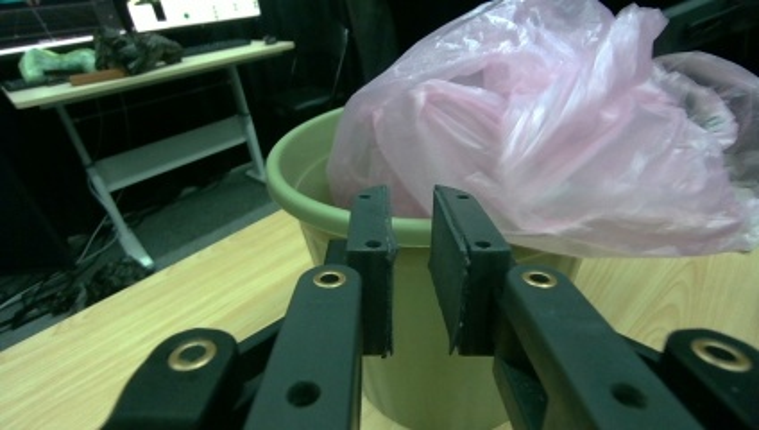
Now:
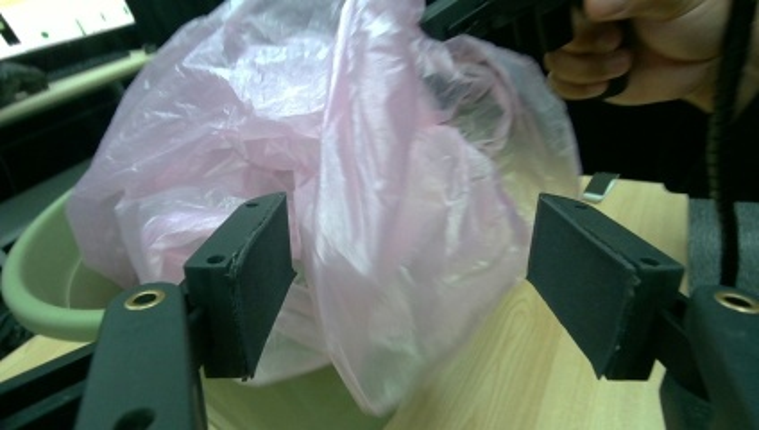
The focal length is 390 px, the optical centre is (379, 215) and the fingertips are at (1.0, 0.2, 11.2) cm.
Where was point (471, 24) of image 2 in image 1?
[714, 23]
